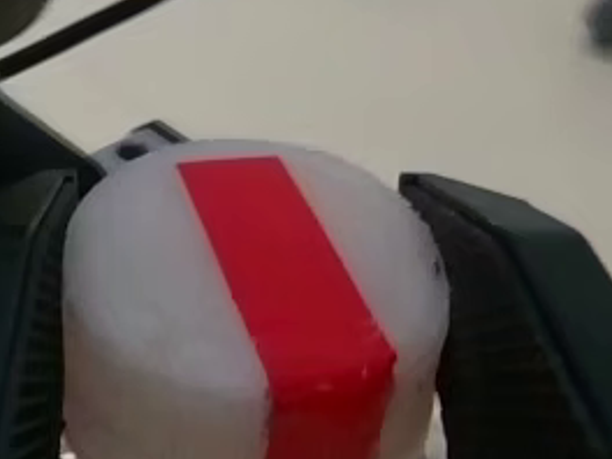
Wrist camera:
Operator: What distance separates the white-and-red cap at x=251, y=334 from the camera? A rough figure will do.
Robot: 79 mm
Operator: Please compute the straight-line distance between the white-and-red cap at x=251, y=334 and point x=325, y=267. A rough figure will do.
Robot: 11 mm
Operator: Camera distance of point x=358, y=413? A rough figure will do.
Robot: 81 mm
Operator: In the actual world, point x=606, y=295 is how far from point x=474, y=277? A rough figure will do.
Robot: 12 mm
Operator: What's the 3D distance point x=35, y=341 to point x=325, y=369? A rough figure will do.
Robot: 24 mm
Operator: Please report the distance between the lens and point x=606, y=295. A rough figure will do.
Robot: 79 mm
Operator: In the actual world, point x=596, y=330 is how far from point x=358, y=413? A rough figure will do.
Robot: 20 mm
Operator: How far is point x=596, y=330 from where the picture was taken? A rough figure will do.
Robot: 75 mm
